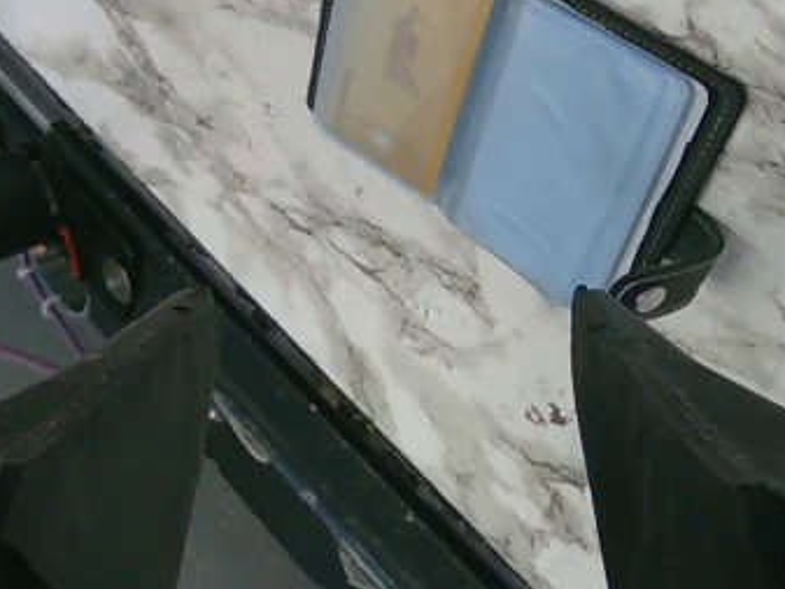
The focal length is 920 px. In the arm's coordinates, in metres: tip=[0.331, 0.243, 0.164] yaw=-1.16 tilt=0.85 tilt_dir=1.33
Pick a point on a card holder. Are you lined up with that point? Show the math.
Card holder: at (555, 126)
Where the gripper would land if lowered straight down: (769, 98)
Gap right in the image ~ -0.064 m
Gap up in the image ~ -0.020 m
Image right, in the arm's axes = (cos(yaw), sin(yaw)) = (cos(-1.16), sin(-1.16)) = (0.399, -0.917)
Image up, in the arm's axes = (-sin(yaw), cos(yaw)) = (0.917, 0.399)
Move = gap right * image right + gap up * image up = -0.064 * (0.399, -0.917) + (-0.020) * (0.917, 0.399) = (-0.044, 0.051) m
Target = tip + move = (0.331, 0.243) + (-0.044, 0.051) = (0.287, 0.294) m
Distance to move = sqrt((-0.044)**2 + 0.051**2) = 0.067 m
Lined up (within 0.02 m)? 0.067 >= 0.02, so no
